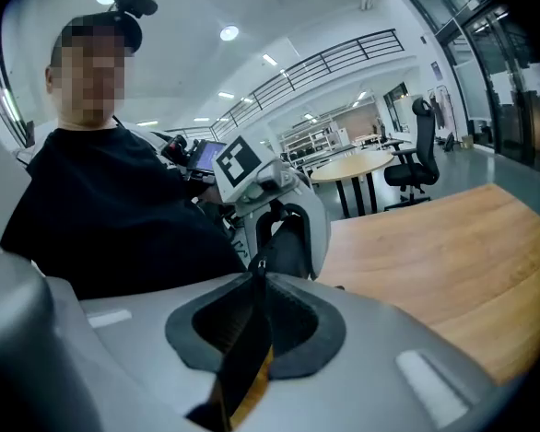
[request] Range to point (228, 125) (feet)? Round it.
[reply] 14
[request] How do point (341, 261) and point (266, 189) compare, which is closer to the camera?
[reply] point (266, 189)
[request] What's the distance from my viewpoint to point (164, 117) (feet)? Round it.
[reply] 10
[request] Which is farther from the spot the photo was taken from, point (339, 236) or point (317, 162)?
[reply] point (317, 162)
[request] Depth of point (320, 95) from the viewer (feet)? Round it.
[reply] 9
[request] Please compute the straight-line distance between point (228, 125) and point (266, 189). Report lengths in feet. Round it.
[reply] 18
